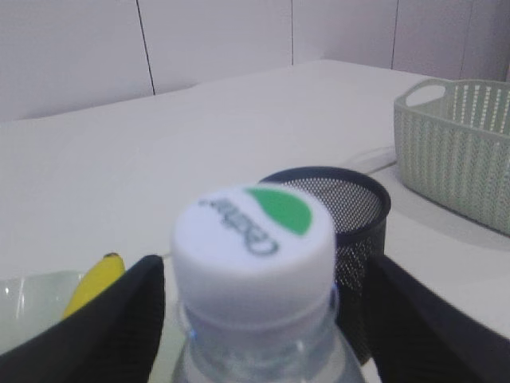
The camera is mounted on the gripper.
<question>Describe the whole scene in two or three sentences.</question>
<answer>A bottle with a white cap stands close to the camera, between two dark, blurry gripper fingers. Behind it on a pale surface are a black mesh container, a light basket with holes, and a yellow object at the left. A plain pale wall or panel is in the background.</answer>
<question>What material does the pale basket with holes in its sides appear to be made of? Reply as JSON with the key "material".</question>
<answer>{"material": "plastic"}</answer>
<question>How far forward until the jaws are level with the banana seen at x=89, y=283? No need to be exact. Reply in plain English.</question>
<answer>Still 9 centimetres.</answer>
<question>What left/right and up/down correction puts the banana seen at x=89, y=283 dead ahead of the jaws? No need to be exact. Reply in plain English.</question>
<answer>10 centimetres left and 6 centimetres down in the end effector's frame.</answer>
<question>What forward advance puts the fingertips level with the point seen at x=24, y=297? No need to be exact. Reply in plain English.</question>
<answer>11 centimetres along the approach axis.</answer>
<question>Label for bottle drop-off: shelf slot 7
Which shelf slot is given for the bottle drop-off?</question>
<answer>Shelf slot 7</answer>
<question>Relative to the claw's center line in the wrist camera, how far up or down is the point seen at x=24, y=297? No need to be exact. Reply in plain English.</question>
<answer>9 centimetres down.</answer>
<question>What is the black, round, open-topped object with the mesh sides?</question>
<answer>It is a black mesh container, like a pen holder.</answer>
